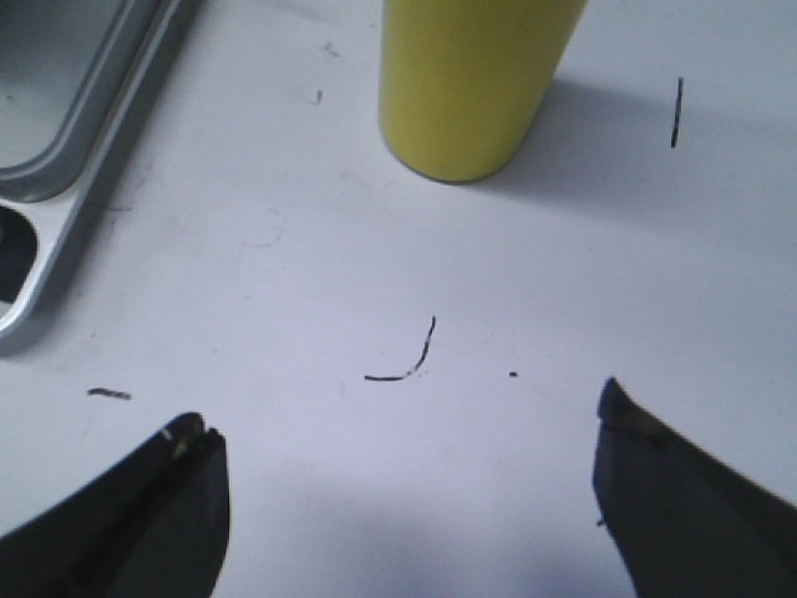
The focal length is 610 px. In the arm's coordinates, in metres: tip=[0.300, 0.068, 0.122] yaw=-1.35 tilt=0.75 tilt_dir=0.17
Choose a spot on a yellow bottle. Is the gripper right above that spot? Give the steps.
Yellow bottle: at (468, 65)
Spot straight below the gripper: (397, 491)
Offset right in the picture ≈ 0.022 m
Offset up in the picture ≈ 0.116 m
Picture right, in the arm's axes = (cos(yaw), sin(yaw)) = (cos(-1.35), sin(-1.35)) = (0.219, -0.976)
Picture up, in the arm's axes = (-sin(yaw), cos(yaw)) = (0.976, 0.219)
Move = offset right · picture right + offset up · picture up = 0.022 · (0.219, -0.976) + 0.116 · (0.976, 0.219) = (0.118, 0.004) m
Goal = tip + move = (0.300, 0.068) + (0.118, 0.004) = (0.418, 0.072) m
Distance to move = √(0.118² + 0.004²) = 0.118 m
Lined up (within 0.02 m)? 0.118 ≥ 0.02, so no
